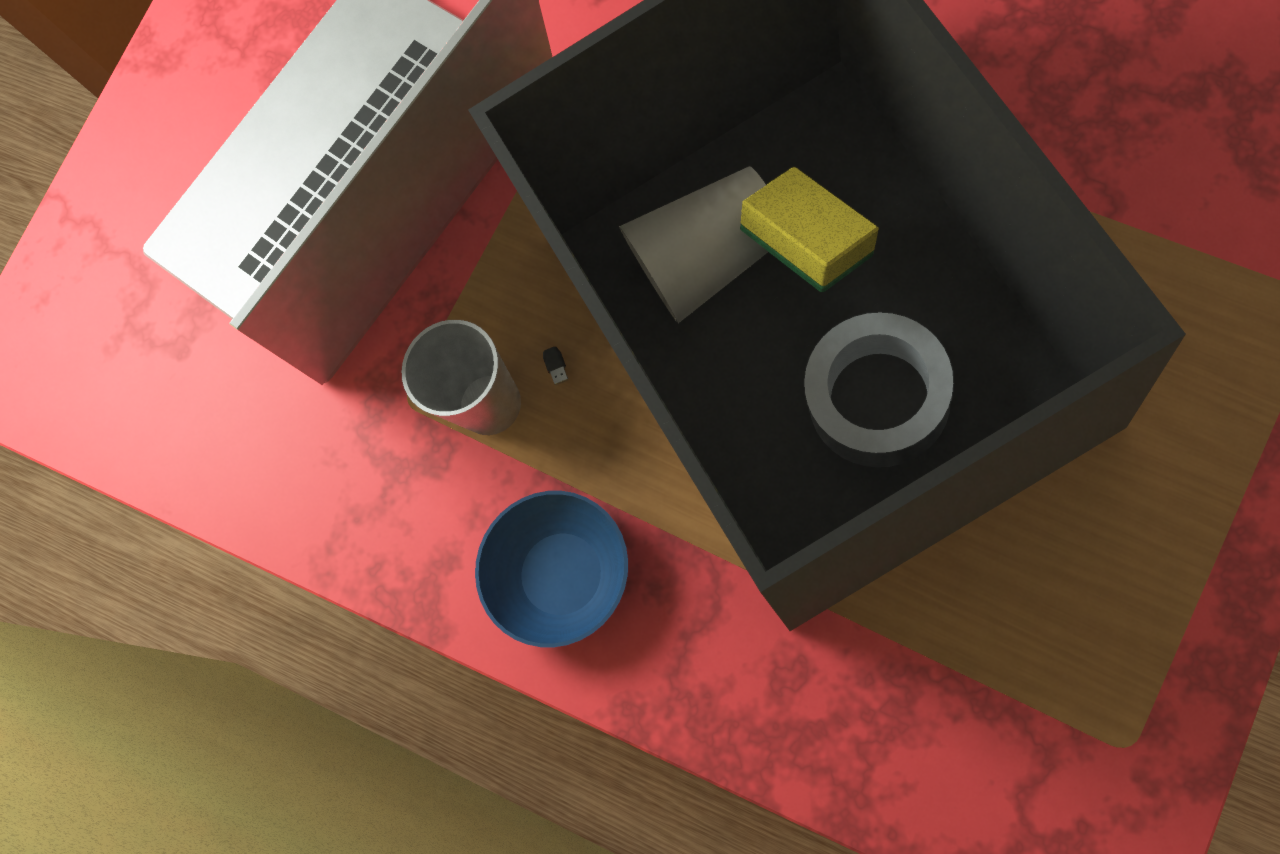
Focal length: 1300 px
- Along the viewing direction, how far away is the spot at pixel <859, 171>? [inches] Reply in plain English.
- Estimated at 42.7 inches.
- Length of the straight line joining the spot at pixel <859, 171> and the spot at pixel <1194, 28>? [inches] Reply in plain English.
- About 11.6 inches, straight-line.
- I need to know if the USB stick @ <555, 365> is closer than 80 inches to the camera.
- yep
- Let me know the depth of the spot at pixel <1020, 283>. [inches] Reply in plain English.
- Somewhere near 39.4 inches.
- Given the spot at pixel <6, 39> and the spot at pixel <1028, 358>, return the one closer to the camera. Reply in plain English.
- The spot at pixel <1028, 358> is nearer the lens.
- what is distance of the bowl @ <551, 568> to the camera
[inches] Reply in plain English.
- Maybe 41.3 inches.
